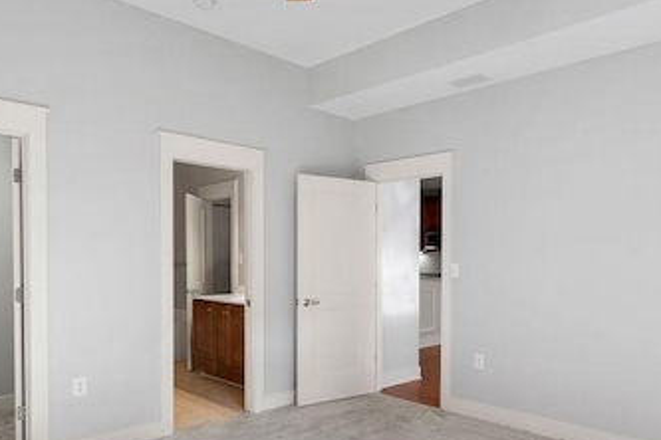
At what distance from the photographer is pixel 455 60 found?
12.3 feet

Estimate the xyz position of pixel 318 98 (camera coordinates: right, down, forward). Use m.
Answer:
(-0.08, -1.03, 4.86)

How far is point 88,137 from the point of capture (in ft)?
12.2

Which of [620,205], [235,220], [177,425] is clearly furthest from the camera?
[235,220]

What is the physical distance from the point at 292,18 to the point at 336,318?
2.47m

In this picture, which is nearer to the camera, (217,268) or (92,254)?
(92,254)

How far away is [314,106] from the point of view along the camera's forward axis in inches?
196

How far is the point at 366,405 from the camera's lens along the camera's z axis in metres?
4.56

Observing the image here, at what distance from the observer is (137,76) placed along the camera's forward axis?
3.96 metres

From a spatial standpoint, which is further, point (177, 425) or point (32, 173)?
point (177, 425)

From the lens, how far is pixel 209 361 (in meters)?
5.75

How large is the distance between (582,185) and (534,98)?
2.51 feet

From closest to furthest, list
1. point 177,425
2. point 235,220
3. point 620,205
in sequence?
point 620,205 → point 177,425 → point 235,220

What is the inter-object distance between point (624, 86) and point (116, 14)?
3376 mm

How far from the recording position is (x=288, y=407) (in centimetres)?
456

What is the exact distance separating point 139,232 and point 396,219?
99.0 inches

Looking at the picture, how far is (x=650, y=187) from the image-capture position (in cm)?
329

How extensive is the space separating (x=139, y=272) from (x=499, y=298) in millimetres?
2653

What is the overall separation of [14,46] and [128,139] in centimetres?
78

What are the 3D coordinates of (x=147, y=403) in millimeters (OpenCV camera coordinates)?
(-1270, 1310, 3844)

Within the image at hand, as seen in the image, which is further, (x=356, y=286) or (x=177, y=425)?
(x=356, y=286)

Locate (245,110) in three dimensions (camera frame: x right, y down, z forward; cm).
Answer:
(-66, -86, 454)

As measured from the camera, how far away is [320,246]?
15.7ft
